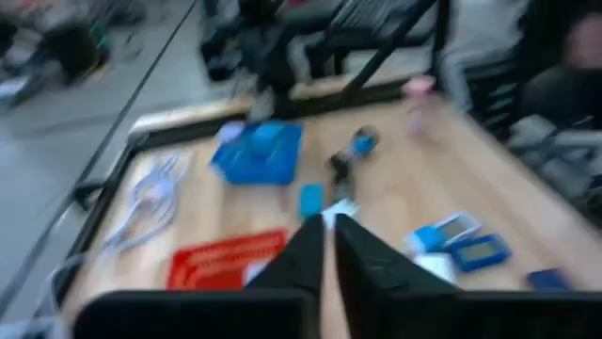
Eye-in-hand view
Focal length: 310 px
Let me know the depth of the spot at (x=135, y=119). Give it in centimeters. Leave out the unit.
271

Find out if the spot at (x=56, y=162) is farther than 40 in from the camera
yes

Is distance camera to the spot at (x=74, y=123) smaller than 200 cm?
no

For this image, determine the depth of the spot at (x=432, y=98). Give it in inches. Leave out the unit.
28

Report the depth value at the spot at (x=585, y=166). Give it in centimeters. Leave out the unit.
143

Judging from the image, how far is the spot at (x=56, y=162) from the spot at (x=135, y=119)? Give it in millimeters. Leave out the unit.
684

